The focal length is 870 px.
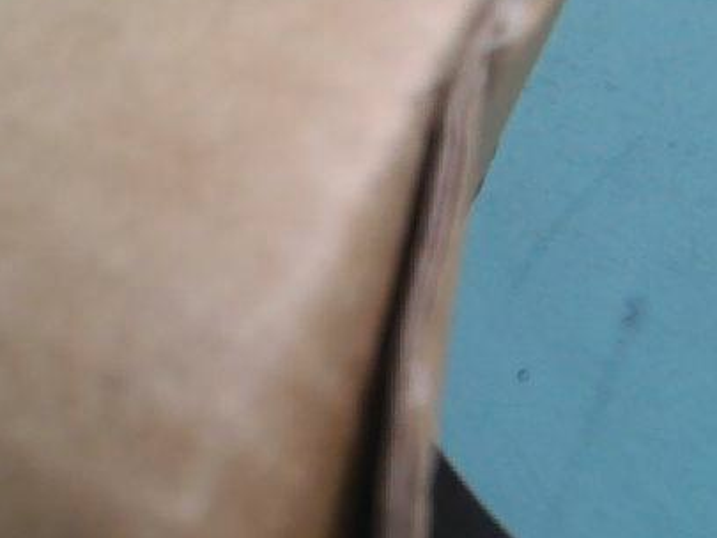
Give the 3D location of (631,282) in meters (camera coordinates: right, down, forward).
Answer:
(0.076, 0.003, 0.249)

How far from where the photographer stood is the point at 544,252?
0.822 ft

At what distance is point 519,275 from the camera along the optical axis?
24.7 centimetres

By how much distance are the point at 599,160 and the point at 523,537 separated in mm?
112

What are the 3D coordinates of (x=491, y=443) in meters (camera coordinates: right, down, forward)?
(0.034, 0.044, 0.228)

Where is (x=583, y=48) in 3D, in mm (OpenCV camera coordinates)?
(72, -71, 280)

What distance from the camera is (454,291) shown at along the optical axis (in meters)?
0.229

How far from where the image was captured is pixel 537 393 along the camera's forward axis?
0.769 feet

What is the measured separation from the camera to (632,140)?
10.55 inches

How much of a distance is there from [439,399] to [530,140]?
9.1 centimetres

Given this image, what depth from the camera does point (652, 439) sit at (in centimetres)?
23.3

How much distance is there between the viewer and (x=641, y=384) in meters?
0.238

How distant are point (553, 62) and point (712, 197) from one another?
0.063 metres

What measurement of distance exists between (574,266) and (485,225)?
1.06 inches

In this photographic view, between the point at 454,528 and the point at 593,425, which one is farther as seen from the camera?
the point at 593,425

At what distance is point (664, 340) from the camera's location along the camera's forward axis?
9.59 inches

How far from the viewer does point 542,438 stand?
0.230 metres

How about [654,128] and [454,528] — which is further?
[654,128]
